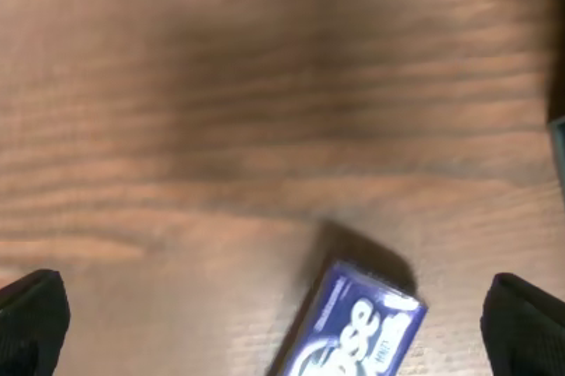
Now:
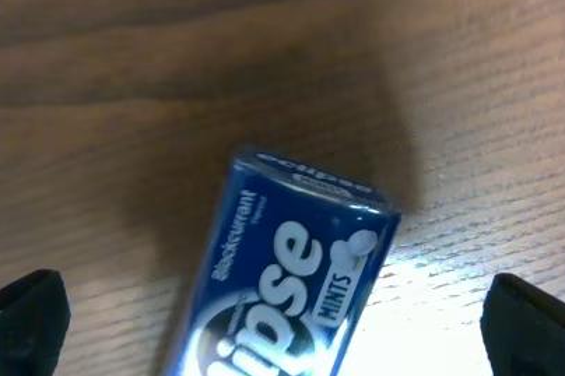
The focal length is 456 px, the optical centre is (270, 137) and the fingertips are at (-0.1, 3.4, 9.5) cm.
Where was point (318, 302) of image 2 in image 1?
[373, 354]
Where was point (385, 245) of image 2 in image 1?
[416, 325]
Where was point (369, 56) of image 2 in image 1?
[417, 212]
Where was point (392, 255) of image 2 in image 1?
[421, 331]
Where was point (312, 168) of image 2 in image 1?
[377, 274]
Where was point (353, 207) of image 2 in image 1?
[400, 298]
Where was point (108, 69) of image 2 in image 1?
[266, 198]
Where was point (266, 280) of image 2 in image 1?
[344, 334]
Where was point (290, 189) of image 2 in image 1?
[365, 281]
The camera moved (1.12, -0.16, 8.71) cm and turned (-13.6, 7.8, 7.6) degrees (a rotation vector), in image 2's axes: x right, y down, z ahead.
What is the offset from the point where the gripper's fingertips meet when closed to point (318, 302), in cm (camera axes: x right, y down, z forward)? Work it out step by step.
Match in image 1: (373, 354)
Lens distortion: small
Corrected for the turn = (373, 354) rotated by (13.6, -7.8, -7.6) degrees = (322, 220)
Parallax in y = 220 - 302 = -82 px
Pixels from centre = 220 - 137 = 83 px
Depth = (focal length * move down - pixels from centre * move ahead) / parallax = (456 * (-0.16) - 83 * 8.71) / (-82) = (-72.96 - 722.93) / (-82) = -795.89 / (-82) = 9.7 cm
Right of the camera = (x - centre x) * depth / focal length = (318 - 270) * 9.7 / 456 = 1.0 cm
Down from the camera = (y - centre y) * depth / focal length = (302 - 137) * 9.7 / 456 = 3.5 cm
Offset = (right, down, depth) - fingertips = (1.0, 3.5, 9.7) - (-0.1, 3.4, 9.5) = (1.1, 0.1, 0.2) cm
Between the fingers? yes
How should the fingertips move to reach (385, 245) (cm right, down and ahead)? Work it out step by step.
Match in image 1: (416, 325)
Lens distortion: small
Corrected for the turn = (416, 325) rotated by (13.6, -7.8, -7.6) degrees = (358, 189)
Parallax in y = 189 - 245 = -56 px
Pixels from centre = 189 - 137 = 52 px
Depth = (focal length * move down - pixels from centre * move ahead) / parallax = (456 * (-0.16) - 52 * 8.71) / (-56) = (-72.96 - 452.92) / (-56) = -525.88 / (-56) = 9.4 cm
Right of the camera = (x - centre x) * depth / focal length = (385 - 270) * 9.4 / 456 = 2.4 cm
Down from the camera = (y - centre y) * depth / focal length = (245 - 137) * 9.4 / 456 = 2.2 cm
Offset = (right, down, depth) - fingertips = (2.4, 2.2, 9.4) - (-0.1, 3.4, 9.5) = (2.5, -1.2, -0.1) cm
Between the fingers? maybe
